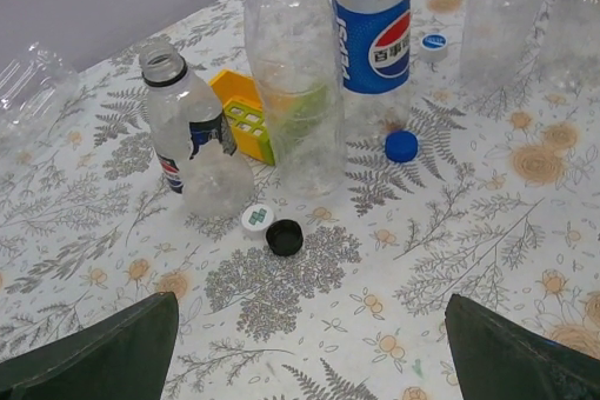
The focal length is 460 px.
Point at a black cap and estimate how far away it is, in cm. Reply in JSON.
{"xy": [285, 233], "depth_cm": 39.4}
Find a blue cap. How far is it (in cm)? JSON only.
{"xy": [400, 142], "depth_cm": 42.2}
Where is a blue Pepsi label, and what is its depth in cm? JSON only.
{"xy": [374, 40], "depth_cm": 34.0}
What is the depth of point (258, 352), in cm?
34.3
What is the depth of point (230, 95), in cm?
49.3
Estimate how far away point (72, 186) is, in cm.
46.3
